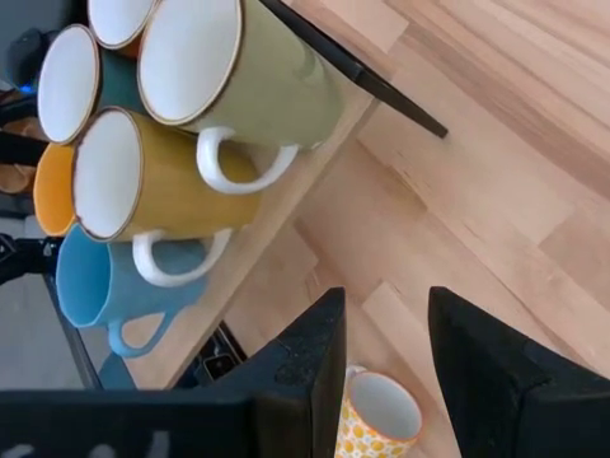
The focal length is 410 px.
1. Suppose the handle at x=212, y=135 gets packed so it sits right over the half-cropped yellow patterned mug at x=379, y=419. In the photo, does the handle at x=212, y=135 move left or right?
Right
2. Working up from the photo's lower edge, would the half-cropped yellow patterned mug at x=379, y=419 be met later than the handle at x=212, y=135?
No
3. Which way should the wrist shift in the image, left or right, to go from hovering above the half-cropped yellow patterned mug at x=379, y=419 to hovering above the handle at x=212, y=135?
Left
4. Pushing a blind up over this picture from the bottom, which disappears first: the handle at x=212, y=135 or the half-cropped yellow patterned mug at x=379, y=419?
The half-cropped yellow patterned mug
